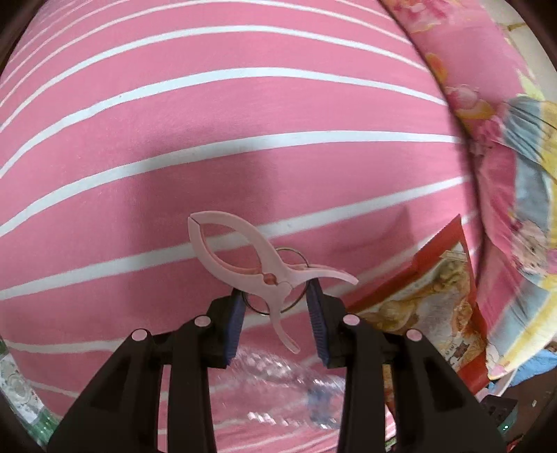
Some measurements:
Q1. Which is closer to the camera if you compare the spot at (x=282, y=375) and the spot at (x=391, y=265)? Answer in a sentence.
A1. The spot at (x=282, y=375) is the nearer one.

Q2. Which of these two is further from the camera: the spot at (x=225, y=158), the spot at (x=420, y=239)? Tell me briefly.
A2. Probably the spot at (x=420, y=239).

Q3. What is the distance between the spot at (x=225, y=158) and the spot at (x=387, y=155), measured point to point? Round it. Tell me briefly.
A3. Around 0.15 metres, point to point.

